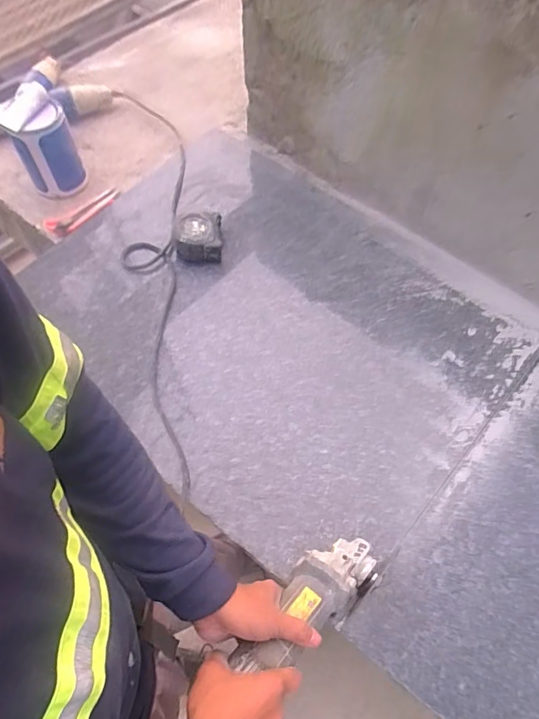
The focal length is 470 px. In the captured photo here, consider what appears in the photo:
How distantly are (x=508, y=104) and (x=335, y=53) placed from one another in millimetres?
286

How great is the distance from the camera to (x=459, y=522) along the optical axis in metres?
0.589

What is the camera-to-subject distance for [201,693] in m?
0.365

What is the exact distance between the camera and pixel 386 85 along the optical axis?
81.9 cm

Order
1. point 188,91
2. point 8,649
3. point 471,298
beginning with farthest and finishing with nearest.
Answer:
point 188,91 → point 471,298 → point 8,649

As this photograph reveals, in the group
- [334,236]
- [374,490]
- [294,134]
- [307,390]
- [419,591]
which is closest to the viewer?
[419,591]

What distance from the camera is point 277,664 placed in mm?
415

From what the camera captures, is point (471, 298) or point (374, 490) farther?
point (471, 298)

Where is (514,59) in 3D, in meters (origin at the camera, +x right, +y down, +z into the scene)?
(0.314, -0.359, 0.683)

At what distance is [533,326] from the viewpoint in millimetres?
781

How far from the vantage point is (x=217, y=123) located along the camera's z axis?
1.144 metres

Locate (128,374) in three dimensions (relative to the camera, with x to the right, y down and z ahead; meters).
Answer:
(-0.214, 0.037, 0.739)

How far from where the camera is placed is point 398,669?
19.21 inches

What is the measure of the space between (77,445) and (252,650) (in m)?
0.270

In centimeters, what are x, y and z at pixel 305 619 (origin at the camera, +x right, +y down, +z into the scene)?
(3.9, 28.2, 45.0)

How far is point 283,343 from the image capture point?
0.767 metres

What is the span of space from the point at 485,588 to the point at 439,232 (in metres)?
0.610

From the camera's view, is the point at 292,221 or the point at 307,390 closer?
the point at 307,390

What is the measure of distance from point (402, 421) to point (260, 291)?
32.7 cm

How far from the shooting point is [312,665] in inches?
42.06

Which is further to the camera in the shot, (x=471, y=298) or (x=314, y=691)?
(x=314, y=691)

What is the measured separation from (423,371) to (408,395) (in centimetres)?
5.2

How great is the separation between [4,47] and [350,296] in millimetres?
1993
